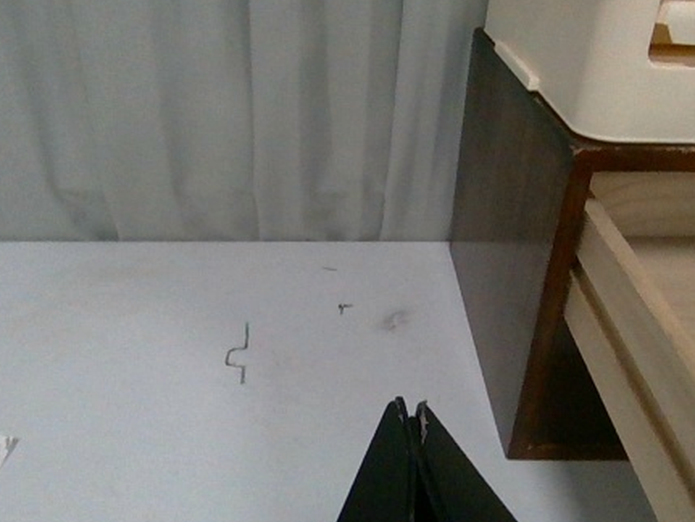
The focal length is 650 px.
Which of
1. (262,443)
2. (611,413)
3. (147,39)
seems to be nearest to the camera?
(611,413)

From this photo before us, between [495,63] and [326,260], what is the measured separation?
0.261m

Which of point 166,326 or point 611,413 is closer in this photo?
point 611,413

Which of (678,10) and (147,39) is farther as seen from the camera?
(147,39)

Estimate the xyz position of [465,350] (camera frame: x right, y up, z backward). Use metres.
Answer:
(0.095, -0.072, -0.520)

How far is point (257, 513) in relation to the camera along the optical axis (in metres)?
0.386

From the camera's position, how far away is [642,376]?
25.4 cm

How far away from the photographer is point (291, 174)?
1.985 ft

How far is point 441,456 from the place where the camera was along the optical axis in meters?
0.085

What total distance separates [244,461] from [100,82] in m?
0.342

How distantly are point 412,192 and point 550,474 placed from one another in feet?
0.965

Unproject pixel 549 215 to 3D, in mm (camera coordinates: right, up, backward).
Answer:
(106, 24, -342)

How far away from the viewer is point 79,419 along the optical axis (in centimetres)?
45.0

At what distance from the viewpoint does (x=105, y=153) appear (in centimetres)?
58.5

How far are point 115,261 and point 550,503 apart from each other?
17.64 inches

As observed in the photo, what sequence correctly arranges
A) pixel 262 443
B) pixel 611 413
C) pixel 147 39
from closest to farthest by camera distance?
pixel 611 413 → pixel 262 443 → pixel 147 39

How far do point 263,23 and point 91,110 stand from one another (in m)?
0.173

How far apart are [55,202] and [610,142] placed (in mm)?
506

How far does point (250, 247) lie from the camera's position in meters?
0.657

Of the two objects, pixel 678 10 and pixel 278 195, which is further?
pixel 278 195

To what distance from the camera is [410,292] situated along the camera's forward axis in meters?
0.596

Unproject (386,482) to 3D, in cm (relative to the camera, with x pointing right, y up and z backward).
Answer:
(0.5, -2.7, -7.7)

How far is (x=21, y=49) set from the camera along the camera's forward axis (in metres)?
0.529
